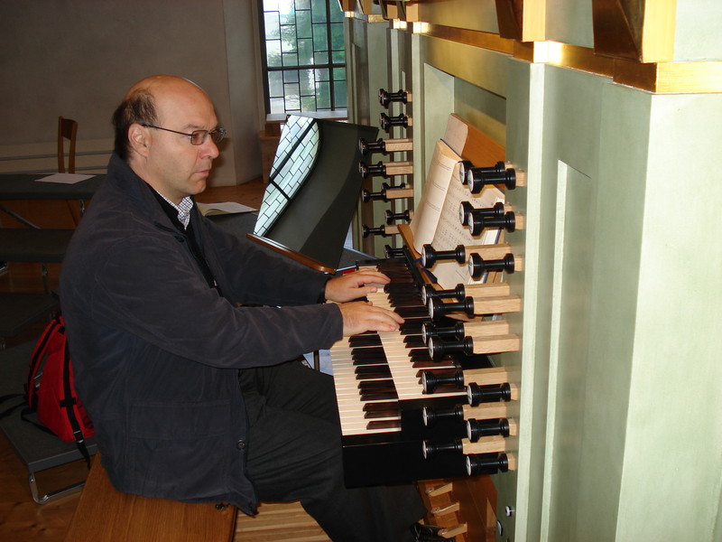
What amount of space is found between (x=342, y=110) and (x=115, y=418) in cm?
753

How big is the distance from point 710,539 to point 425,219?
134 cm

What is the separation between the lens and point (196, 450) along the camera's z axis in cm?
198

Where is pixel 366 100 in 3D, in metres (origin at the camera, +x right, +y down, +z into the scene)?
(0.03, -0.88, 3.87)

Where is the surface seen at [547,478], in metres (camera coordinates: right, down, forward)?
(0.34, 0.38, 1.38)

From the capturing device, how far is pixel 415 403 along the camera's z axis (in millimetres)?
1701

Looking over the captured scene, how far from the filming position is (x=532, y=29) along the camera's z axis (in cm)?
119

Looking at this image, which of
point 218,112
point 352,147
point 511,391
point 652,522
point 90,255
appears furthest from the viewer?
point 218,112

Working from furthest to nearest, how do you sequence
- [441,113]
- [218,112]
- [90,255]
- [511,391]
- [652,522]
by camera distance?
[218,112] → [441,113] → [90,255] → [511,391] → [652,522]

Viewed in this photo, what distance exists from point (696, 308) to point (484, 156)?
3.65 ft

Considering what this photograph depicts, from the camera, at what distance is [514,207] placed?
1376 millimetres

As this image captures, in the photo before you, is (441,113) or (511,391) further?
(441,113)

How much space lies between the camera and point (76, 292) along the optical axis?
1882mm

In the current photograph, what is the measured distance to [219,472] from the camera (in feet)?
6.52

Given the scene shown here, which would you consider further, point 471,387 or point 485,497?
point 485,497

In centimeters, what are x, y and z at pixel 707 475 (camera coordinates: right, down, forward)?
(46, 27, 100)

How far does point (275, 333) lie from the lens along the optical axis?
1938 millimetres

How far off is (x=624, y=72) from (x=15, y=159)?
838 cm

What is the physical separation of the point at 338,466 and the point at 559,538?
2.87 feet

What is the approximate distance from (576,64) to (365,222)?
3250mm

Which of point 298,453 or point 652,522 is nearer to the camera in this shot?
point 652,522

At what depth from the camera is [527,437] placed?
145 cm

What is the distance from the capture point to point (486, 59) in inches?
62.4
